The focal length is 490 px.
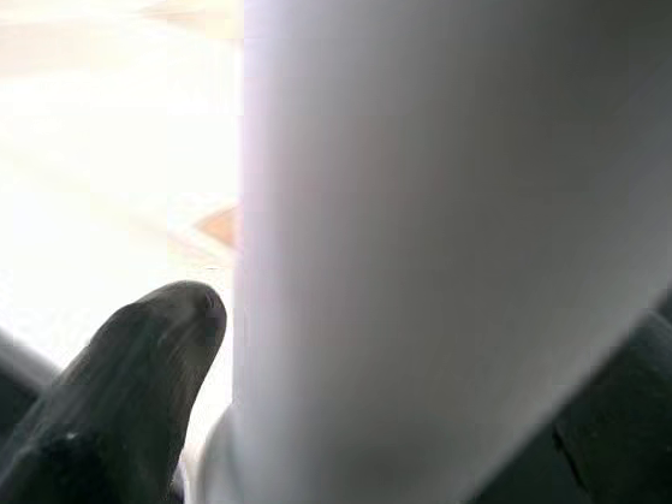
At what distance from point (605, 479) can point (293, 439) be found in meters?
0.04

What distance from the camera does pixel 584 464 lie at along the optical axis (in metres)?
0.07

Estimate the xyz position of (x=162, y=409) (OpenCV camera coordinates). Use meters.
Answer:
(-0.024, 0.021, 0.066)

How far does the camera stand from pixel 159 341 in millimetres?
69

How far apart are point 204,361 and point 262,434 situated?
0.02 metres

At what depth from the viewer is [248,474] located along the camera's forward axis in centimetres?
7.8

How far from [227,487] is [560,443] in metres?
0.06

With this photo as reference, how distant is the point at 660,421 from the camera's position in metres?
0.07

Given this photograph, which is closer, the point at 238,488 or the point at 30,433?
the point at 30,433

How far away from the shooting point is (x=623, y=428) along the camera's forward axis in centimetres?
6.9

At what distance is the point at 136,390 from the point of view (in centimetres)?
6.2

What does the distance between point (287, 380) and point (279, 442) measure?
11 millimetres

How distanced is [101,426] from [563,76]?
62mm

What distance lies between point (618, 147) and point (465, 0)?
0.02 metres

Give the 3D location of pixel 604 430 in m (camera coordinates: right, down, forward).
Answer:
(0.038, 0.025, 0.071)

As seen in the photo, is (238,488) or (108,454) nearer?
(108,454)

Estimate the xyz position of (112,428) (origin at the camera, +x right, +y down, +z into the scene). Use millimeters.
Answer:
(-27, 21, 58)

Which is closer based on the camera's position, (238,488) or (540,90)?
(540,90)

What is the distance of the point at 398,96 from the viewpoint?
0.05 meters

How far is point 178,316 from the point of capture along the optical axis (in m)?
0.08

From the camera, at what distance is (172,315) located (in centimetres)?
7.5
